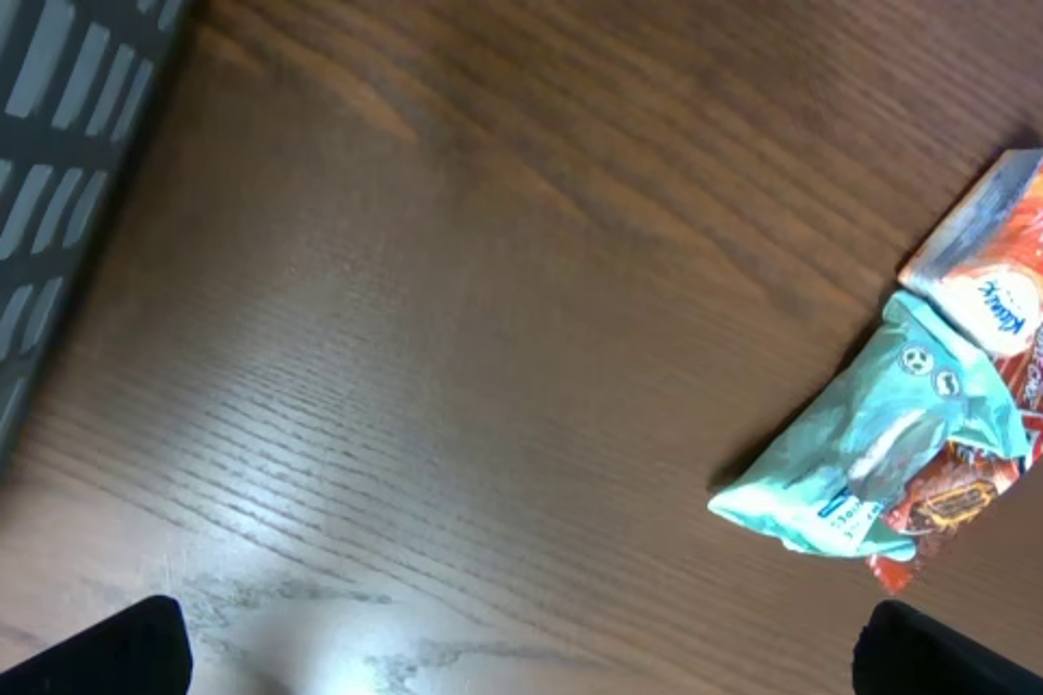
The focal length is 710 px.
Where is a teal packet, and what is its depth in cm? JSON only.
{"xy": [918, 397], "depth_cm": 28.1}
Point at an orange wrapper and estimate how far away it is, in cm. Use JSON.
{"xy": [1011, 247], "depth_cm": 27.9}
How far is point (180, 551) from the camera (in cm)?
29.4
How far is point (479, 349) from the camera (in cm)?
29.2
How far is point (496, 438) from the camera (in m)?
0.301
